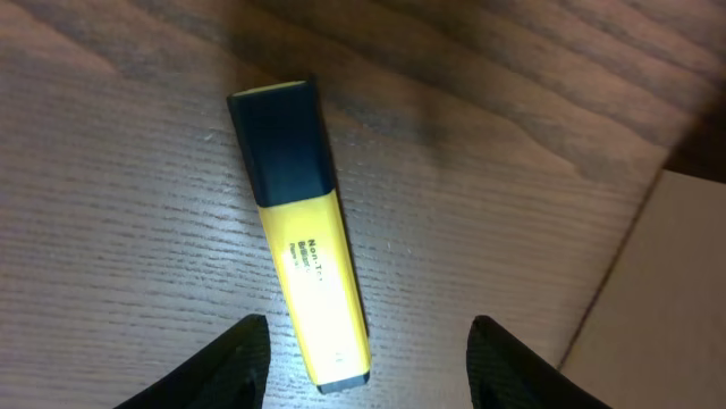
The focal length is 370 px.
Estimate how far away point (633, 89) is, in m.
0.13
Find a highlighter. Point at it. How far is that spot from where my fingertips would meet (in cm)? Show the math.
Where the fingertips would meet: pixel (362, 335), depth ≈ 9.5 cm
Highlighter: pixel (276, 111), depth ≈ 10.1 cm
Forward = object depth − fingertip depth = 10.1 − 9.5 = 0.6 cm
Right of the fingertips ≈ -2.4 cm
Down from the fingertips ≈ -5.9 cm
Straight-line distance = √(forward² + right² + down²) = √(0.6² + (-2.4)² + (-5.9)²) = 6.4 cm
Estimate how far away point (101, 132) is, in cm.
11.2
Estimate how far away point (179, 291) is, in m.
0.13
